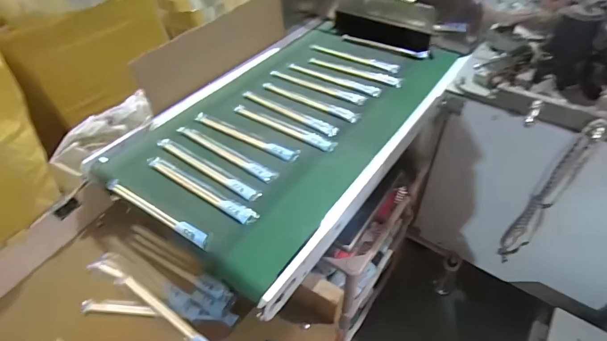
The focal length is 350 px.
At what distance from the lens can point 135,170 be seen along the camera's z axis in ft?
1.899

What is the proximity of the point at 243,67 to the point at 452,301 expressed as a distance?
875mm

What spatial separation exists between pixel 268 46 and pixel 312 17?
19.3cm

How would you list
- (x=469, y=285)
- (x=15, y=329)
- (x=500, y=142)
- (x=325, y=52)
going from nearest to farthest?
1. (x=15, y=329)
2. (x=500, y=142)
3. (x=325, y=52)
4. (x=469, y=285)

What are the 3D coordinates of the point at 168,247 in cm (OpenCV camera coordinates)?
(-23.8, 13.4, 60.6)

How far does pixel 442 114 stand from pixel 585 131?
0.239 m

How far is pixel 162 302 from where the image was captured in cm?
52.1

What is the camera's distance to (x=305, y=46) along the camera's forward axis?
84.1 cm

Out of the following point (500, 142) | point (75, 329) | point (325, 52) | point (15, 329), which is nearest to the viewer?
point (15, 329)

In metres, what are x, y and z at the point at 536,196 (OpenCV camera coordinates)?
(0.483, 0.053, 0.715)

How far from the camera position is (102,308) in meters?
0.536

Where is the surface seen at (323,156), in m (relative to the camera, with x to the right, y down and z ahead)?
(0.035, -0.023, 0.593)

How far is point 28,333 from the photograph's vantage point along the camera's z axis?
57.0cm

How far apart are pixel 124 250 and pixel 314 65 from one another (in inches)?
20.97

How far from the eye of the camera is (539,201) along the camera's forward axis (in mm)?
702

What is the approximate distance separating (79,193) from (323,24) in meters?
0.696

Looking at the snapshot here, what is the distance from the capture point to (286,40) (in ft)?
2.862

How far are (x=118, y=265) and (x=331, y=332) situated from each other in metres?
0.362

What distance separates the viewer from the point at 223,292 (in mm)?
525

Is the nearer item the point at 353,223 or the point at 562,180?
the point at 353,223

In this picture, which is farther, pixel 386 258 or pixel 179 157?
pixel 386 258

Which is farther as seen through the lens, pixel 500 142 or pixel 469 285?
pixel 469 285

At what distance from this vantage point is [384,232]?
26.62 inches
